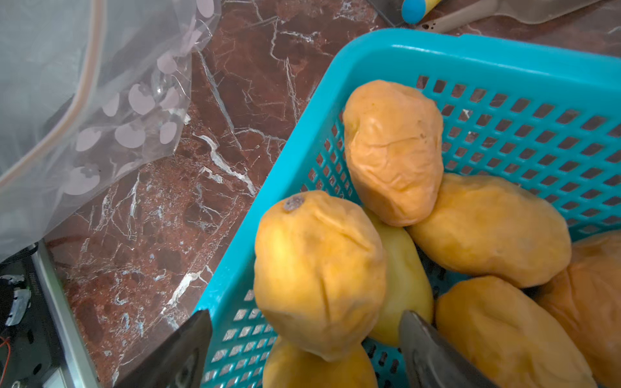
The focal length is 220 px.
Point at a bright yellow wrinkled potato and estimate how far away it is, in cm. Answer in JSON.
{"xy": [320, 264], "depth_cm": 8.0}
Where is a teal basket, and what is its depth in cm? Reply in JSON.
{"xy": [529, 101], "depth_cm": 12.1}
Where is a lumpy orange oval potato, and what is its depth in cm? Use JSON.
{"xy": [391, 119], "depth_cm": 11.5}
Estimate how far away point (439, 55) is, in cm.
12.4
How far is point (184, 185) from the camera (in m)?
0.263
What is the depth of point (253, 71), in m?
0.296
